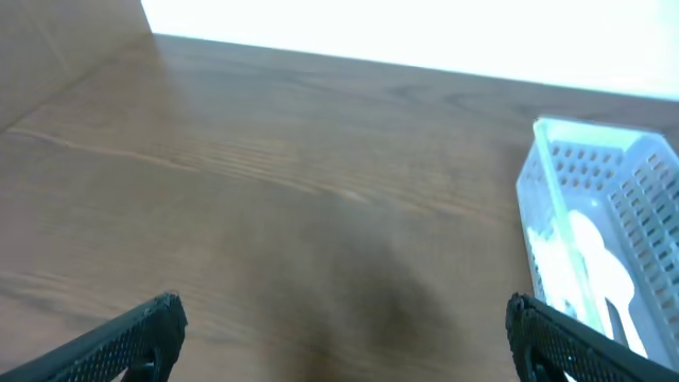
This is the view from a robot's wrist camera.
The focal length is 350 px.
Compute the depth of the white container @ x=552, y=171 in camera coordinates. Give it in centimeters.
31.8 centimeters
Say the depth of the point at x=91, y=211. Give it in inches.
14.9 inches
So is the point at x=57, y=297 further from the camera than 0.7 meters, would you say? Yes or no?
No
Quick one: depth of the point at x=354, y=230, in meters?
0.372 meters
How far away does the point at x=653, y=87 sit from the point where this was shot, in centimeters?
55.9 centimeters
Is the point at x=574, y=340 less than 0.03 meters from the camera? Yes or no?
No
